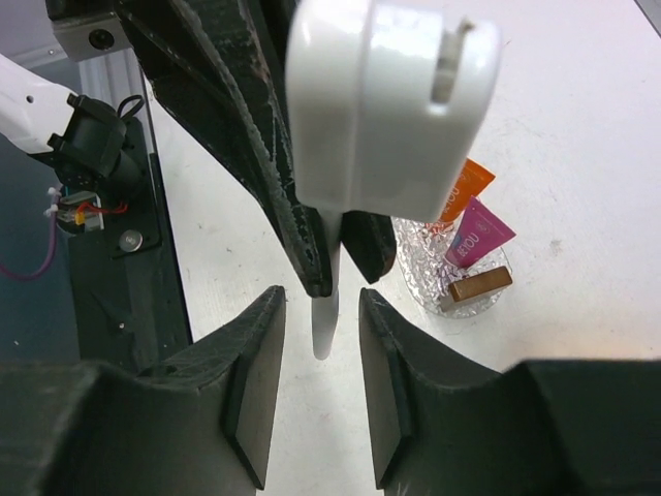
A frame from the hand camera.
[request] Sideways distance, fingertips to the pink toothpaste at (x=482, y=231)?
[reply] Right 13.4cm
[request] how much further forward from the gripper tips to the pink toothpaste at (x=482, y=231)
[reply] 14.9cm
